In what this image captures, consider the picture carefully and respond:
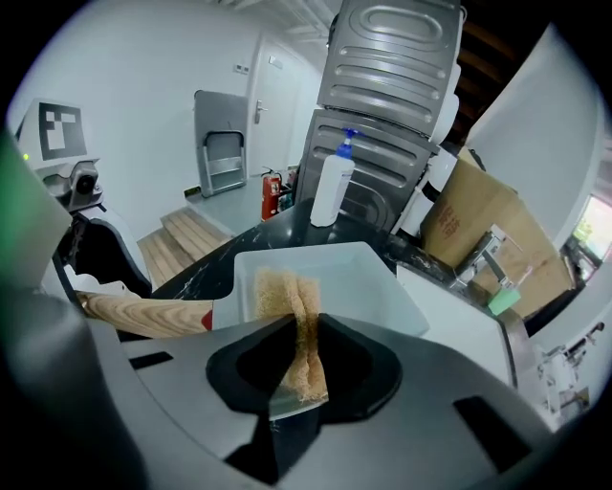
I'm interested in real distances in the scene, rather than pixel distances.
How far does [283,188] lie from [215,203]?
841 mm

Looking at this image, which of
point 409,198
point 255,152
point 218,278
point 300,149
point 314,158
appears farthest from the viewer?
point 300,149

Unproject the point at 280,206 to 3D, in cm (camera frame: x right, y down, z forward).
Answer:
(-23.3, -31.9, 118.7)

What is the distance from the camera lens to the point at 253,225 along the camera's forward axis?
1269 mm

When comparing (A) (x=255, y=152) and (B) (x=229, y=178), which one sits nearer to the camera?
(B) (x=229, y=178)

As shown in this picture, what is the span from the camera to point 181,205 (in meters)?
1.305

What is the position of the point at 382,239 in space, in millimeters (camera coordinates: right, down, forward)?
(184, -10, 337)

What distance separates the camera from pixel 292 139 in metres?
2.454

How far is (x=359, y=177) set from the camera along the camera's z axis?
0.568 meters

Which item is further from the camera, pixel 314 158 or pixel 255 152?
pixel 255 152

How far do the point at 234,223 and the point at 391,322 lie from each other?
4.474 ft

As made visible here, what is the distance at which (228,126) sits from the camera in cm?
120.7

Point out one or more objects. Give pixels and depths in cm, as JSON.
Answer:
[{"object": "pan", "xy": [354, 282], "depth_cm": 21.2}, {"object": "tan scrub sponge", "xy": [293, 307], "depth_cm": 10.9}]

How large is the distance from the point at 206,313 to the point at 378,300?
8.30 inches

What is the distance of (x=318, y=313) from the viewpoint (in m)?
0.103

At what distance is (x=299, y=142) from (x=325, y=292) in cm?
334.5

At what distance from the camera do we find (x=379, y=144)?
1.505 ft

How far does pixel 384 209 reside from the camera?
580 millimetres
